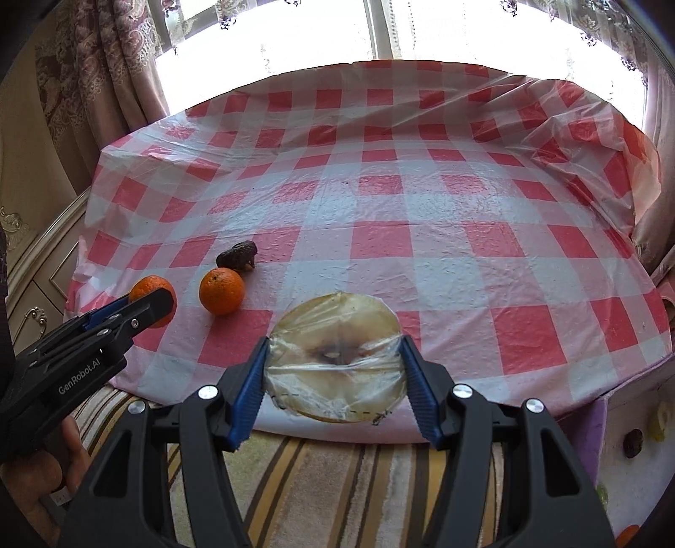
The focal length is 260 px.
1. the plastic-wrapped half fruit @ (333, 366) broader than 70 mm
No
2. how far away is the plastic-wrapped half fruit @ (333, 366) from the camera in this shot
The plastic-wrapped half fruit @ (333, 366) appears at a camera distance of 100 mm.
